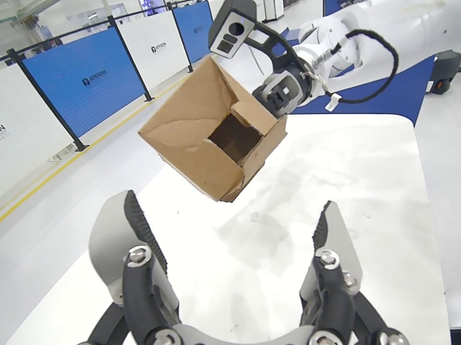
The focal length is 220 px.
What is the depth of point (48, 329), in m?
0.324
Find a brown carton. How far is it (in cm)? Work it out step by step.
Location: (210, 131)
Opposite edges: (180, 172), (247, 92)
Size in pixels = √((247 - 180)² + (172 - 92)²) = 104 px
Actual size ≈ 8.0 cm
Distance = focal length × actual size / size in pixels = 220 × 8.0 / 104 = 16.9 cm
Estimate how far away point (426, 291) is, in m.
0.259
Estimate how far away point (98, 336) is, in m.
0.076
